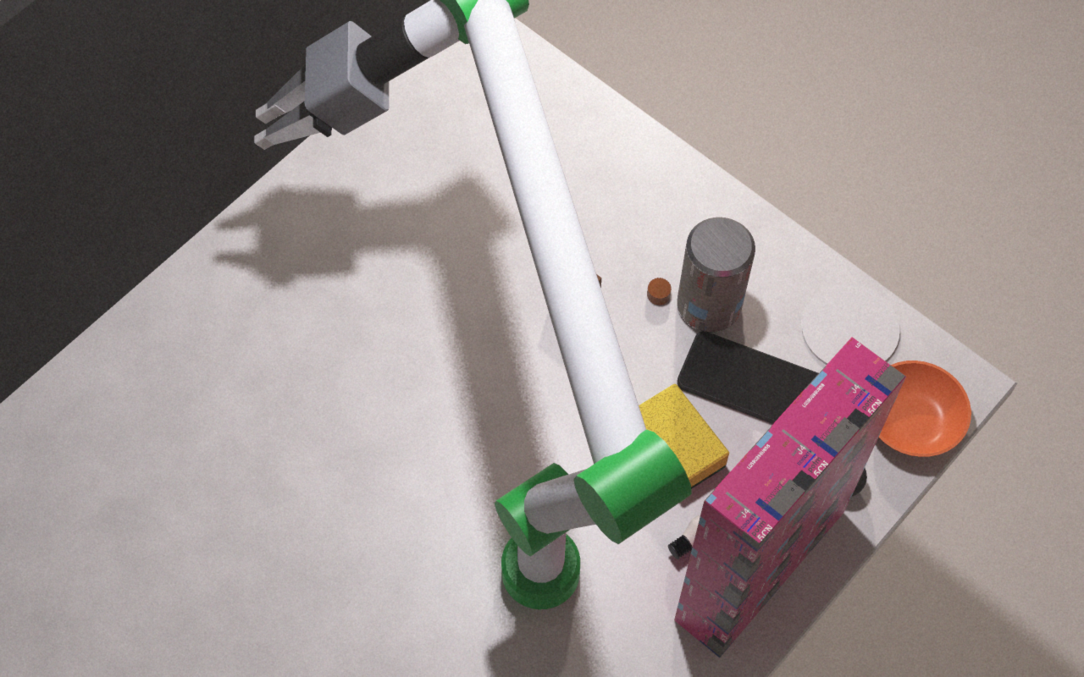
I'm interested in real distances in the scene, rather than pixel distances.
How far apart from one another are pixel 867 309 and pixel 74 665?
84.2 cm

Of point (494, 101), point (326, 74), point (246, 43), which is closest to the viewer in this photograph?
point (494, 101)

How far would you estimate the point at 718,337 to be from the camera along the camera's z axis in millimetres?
1691

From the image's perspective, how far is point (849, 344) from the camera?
4.464 feet

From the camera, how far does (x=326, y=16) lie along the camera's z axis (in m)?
1.684

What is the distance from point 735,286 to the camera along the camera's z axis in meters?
1.621

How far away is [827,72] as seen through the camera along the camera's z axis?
8.971 ft

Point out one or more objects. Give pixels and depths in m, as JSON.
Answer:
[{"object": "box", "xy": [784, 495], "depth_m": 1.300}, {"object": "sponge", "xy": [685, 433], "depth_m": 1.613}]

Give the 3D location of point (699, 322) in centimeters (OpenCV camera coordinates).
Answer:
(15.7, -1.6, 168.6)

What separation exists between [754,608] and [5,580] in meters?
0.695

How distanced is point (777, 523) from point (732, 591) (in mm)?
129

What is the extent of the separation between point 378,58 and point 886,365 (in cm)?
51.6

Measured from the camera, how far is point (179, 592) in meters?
1.573

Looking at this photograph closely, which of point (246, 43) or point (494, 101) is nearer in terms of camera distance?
point (494, 101)

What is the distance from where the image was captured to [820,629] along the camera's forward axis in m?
2.307

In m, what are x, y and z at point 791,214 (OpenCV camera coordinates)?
(0.386, -0.192, 2.610)

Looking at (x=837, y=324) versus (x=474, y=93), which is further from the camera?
(x=474, y=93)

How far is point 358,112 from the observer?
151.2cm
